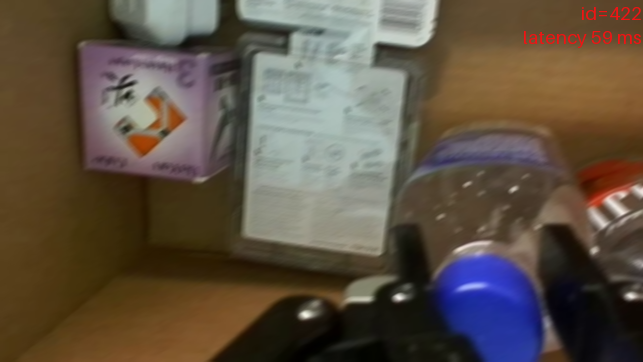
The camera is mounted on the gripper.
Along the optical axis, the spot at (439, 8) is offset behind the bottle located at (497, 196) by 14.1 cm.
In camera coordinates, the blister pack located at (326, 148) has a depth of 33.6 cm.
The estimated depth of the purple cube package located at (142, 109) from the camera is 30.5 cm.
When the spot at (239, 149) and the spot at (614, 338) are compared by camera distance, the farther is the spot at (239, 149).
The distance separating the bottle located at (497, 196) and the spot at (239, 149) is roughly 18.7 cm.
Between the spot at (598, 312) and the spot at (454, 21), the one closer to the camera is the spot at (598, 312).
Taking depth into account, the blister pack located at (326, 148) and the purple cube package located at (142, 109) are 9.3 cm apart.
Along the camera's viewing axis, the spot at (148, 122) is 30.7 cm out.
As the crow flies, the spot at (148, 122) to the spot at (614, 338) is 24.3 cm.
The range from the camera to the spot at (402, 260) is 14.5 cm.
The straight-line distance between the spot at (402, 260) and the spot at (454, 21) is 21.5 cm.
